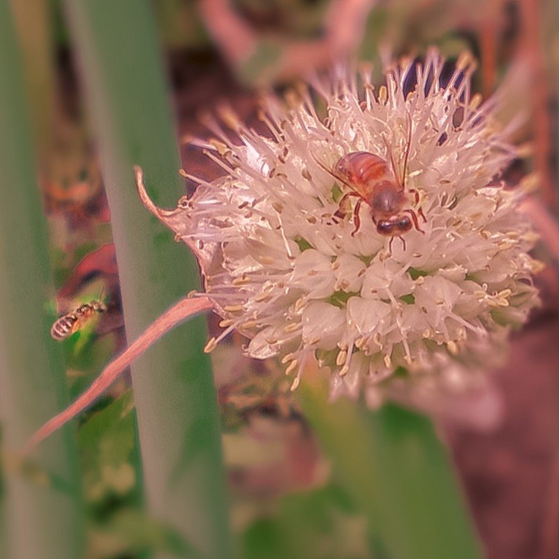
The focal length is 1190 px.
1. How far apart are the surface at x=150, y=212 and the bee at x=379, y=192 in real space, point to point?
1 inch.
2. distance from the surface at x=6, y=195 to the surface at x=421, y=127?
2 inches.
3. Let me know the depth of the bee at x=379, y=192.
5 inches.
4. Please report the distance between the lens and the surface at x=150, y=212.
6 inches.
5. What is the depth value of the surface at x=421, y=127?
6 inches.
